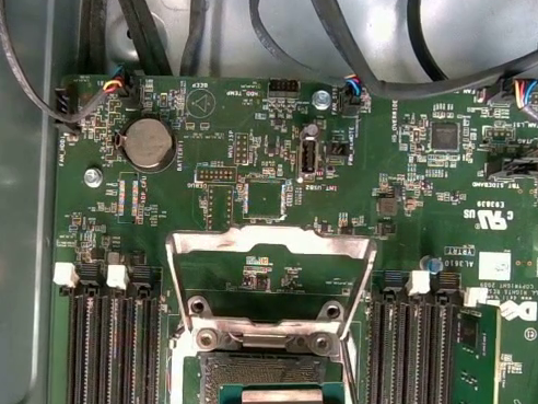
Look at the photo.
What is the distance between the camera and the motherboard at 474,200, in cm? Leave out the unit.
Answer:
17.8
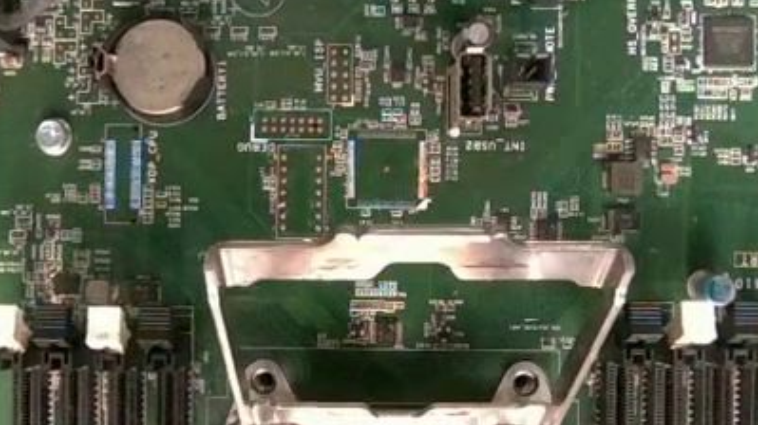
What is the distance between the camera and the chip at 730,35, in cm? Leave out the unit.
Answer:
16.1
